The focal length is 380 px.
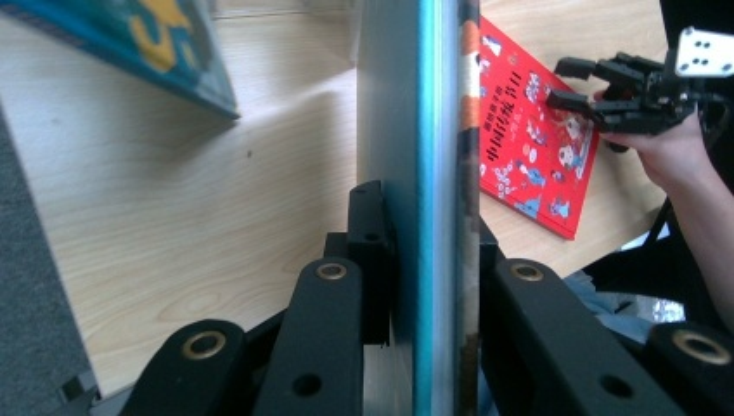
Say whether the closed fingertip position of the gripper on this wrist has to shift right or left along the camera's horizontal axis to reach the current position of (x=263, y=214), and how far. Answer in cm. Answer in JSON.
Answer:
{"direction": "left", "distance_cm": 9.5}

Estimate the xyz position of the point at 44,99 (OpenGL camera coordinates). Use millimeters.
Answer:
(-220, 74, -253)

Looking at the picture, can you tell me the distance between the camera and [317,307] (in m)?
0.065

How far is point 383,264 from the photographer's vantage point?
0.273ft

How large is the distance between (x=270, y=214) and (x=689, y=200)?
462 mm

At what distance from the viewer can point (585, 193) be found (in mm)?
484

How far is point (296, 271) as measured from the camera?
0.322 meters

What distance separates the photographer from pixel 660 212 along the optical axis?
53.3cm

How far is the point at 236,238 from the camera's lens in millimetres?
302

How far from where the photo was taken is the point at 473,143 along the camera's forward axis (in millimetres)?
64

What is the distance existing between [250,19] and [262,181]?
0.135 m

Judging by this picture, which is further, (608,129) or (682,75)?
(608,129)

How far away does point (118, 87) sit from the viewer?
0.890ft

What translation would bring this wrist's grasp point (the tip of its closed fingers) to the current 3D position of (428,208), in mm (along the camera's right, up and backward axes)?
(1, 2, 46)

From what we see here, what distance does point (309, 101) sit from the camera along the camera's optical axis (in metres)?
0.331

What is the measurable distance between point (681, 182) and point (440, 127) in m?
0.494

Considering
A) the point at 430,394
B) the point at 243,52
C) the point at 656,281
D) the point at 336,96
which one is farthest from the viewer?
the point at 656,281

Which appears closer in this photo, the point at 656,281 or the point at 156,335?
the point at 156,335

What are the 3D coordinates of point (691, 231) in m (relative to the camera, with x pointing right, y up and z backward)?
(0.385, -0.028, -0.443)

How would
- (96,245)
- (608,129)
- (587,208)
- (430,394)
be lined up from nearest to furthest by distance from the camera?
1. (430,394)
2. (96,245)
3. (608,129)
4. (587,208)

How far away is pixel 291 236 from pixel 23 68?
0.215 metres

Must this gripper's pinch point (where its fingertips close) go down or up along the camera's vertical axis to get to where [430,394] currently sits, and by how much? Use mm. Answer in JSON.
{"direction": "down", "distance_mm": 31}

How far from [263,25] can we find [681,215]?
508mm

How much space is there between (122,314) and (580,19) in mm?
607

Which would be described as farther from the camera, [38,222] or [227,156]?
[38,222]

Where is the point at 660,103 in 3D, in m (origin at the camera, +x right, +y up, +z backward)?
(0.307, 0.110, -0.390)

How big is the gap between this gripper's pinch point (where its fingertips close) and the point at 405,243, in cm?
3.7
